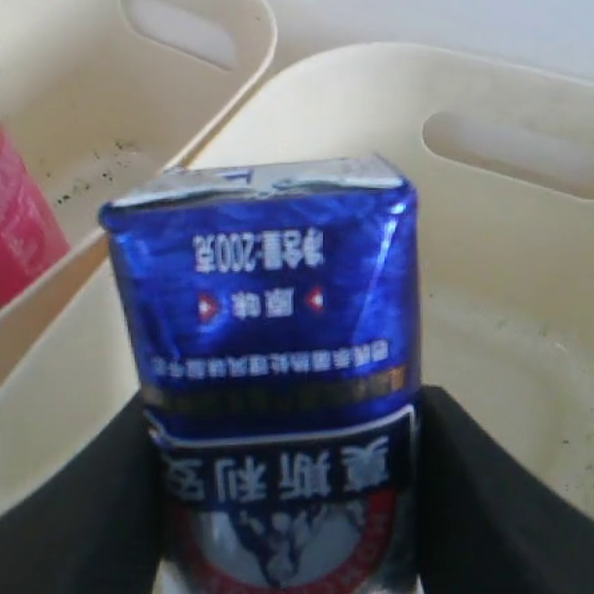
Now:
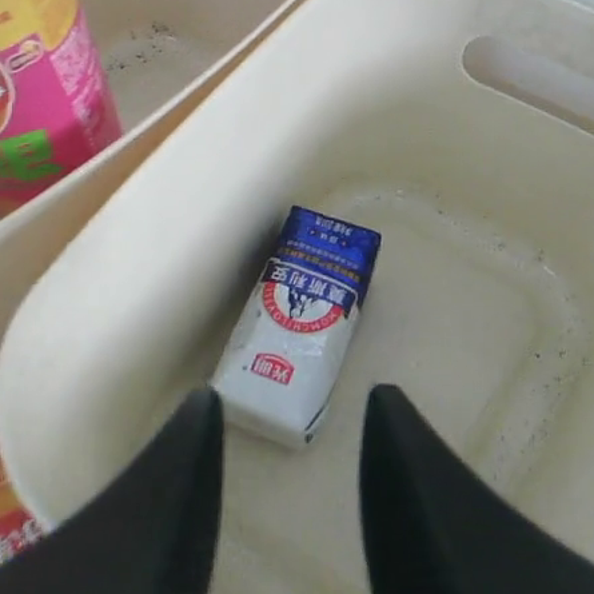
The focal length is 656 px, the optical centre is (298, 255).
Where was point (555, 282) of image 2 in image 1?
[565, 357]
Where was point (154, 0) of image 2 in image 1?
[113, 119]
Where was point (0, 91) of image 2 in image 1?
out of view
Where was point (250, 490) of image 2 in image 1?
out of view
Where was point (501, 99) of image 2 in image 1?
[471, 172]
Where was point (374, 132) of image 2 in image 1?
hidden
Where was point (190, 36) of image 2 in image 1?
[154, 149]
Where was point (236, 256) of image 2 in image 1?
hidden
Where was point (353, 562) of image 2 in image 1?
out of view
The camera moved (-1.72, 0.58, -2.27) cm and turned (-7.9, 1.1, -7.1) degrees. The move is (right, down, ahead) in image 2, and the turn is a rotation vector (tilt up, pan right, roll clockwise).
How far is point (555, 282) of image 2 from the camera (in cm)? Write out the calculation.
Same point in image 1: (565, 357)
Lens distortion: small
Without the rotation = (565, 357) rotated by (7.9, -1.1, 7.1) degrees = (538, 296)
Disparity in x = 538 - 555 = -17 px
Pixels from centre = 538 - 298 = 240 px
Depth = (focal length × move right - pixels from centre × move ahead) / disparity = (656 × (-1.72) - 240 × (-2.27)) / (-17) = (-1128.32 - (-544.8)) / (-17) = -583.52 / (-17) = 34.3 cm
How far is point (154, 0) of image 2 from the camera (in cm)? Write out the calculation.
Same point in image 1: (113, 119)
Lens distortion: small
Without the rotation = (113, 119) rotated by (7.9, -1.1, 7.1) degrees = (116, -4)
Disparity in x = 116 - 154 = -38 px
Pixels from centre = 116 - 298 = -182 px
Depth = (focal length × move right - pixels from centre × move ahead) / disparity = (656 × (-1.72) - (-182) × (-2.27)) / (-38) = (-1128.32 - 413.14) / (-38) = -1541.46 / (-38) = 40.6 cm
